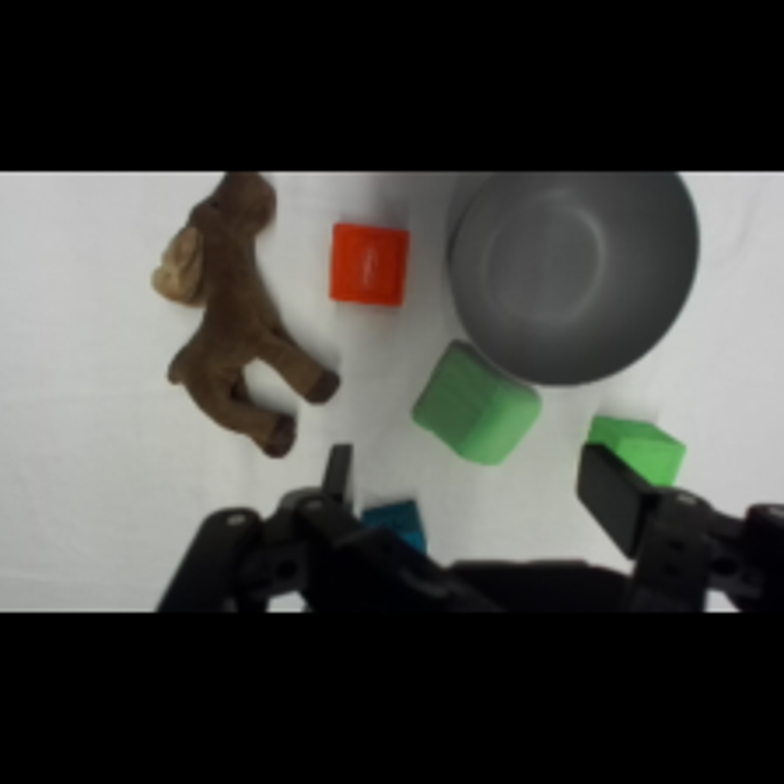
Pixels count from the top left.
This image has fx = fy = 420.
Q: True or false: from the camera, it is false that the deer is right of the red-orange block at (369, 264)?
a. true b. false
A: a
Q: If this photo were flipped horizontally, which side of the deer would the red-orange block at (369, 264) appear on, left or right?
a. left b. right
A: a
